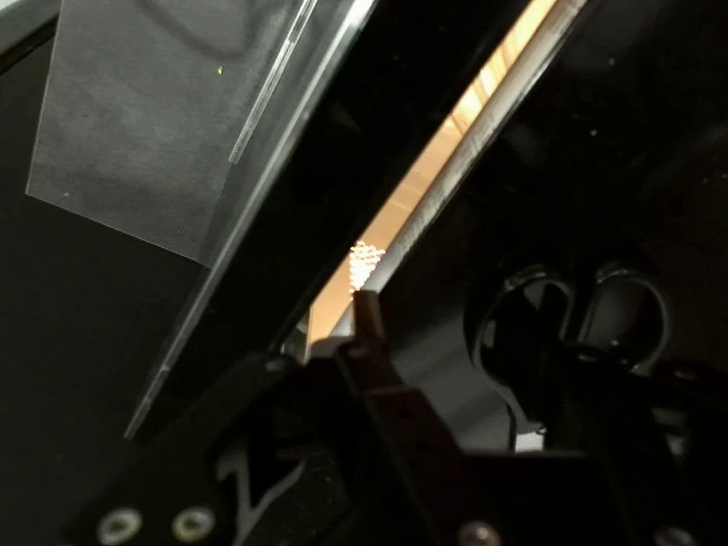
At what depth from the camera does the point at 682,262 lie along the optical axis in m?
0.162

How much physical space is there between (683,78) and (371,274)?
98 mm

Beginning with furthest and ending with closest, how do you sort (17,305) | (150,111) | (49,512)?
(150,111) > (17,305) > (49,512)

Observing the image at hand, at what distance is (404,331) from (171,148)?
38.0 centimetres

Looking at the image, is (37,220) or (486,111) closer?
(486,111)

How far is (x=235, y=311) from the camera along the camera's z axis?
17.5cm

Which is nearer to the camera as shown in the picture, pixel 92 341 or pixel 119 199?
pixel 92 341

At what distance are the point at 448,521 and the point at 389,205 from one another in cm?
9.8

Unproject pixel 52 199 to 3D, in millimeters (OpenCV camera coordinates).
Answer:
(-295, -70, 515)

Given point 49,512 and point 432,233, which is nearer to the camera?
point 432,233

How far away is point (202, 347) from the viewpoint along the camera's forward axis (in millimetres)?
185

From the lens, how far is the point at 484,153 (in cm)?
14.1

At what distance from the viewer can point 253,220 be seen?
153 mm

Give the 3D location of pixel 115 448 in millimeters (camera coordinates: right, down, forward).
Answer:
(-177, 125, 390)

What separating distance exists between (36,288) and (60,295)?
1.9 centimetres

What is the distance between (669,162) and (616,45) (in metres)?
0.035

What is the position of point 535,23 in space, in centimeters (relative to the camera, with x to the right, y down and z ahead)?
(4.0, -5.8, 13.1)

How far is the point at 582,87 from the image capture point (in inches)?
5.10

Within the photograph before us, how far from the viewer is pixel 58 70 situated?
1.445 ft

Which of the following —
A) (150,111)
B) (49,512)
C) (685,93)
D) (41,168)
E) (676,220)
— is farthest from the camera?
(41,168)

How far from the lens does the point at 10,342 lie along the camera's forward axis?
1.328 ft

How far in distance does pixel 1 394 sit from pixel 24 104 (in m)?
0.388

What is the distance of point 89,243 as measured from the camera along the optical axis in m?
0.508
